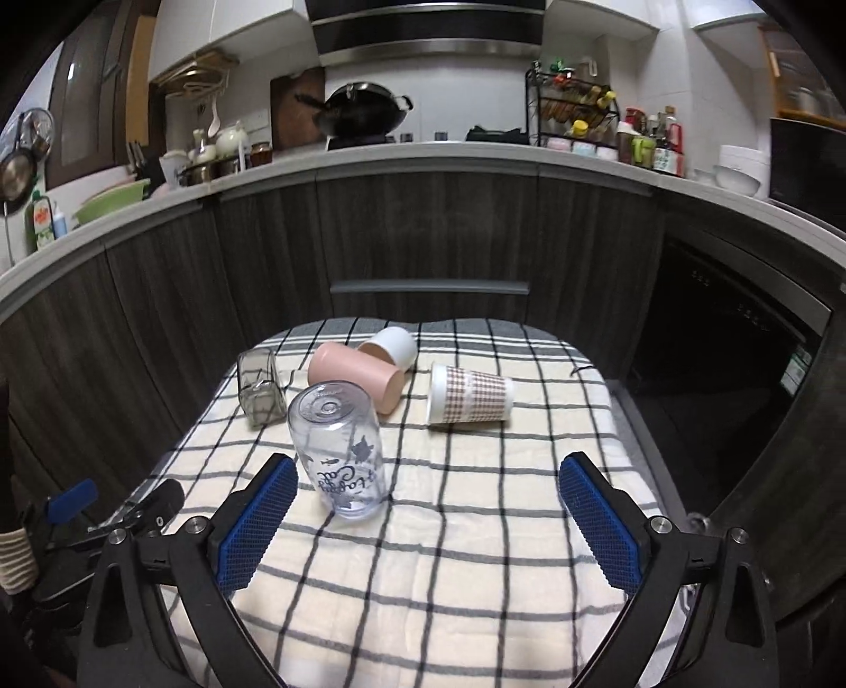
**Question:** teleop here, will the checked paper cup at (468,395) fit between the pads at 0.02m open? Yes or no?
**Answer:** no

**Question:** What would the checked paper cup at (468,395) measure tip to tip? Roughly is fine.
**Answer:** 0.10m

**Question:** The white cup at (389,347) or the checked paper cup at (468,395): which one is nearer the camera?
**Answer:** the checked paper cup

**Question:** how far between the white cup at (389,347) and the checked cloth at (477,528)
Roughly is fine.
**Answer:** 0.24m

